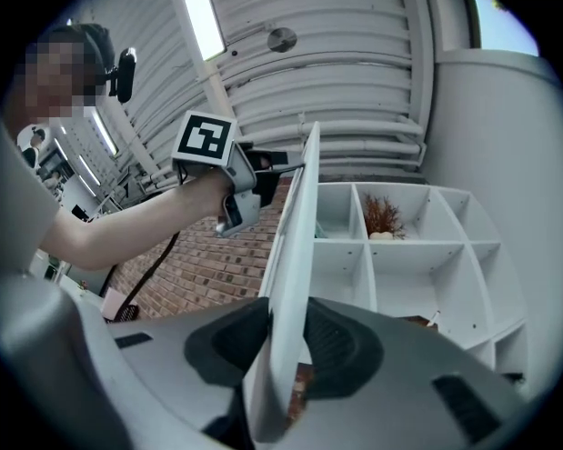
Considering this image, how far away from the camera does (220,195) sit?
0.171 meters

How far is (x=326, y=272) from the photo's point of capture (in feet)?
1.805

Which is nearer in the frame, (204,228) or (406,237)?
(406,237)

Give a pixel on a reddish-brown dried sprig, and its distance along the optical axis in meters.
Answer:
(384,212), 0.469 meters

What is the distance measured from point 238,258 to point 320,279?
508mm

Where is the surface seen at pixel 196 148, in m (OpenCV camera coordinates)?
(-0.090, -0.081, 0.122)

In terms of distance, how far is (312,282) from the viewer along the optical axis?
1.822ft

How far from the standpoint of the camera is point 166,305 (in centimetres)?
68.0

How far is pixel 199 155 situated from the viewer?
4.90 inches

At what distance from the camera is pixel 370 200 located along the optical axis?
1.691ft

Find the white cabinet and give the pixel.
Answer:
[422, 275]

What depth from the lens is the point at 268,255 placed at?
2.573ft

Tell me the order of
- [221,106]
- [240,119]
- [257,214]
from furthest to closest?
[240,119], [221,106], [257,214]

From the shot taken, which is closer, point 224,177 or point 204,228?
point 224,177

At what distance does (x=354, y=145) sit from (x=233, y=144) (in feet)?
3.728

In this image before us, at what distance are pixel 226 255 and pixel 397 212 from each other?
1.038m

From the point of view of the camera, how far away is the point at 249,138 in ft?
3.528

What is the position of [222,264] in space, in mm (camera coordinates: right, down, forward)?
(-375, 246, 815)

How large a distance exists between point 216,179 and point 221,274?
0.756 m
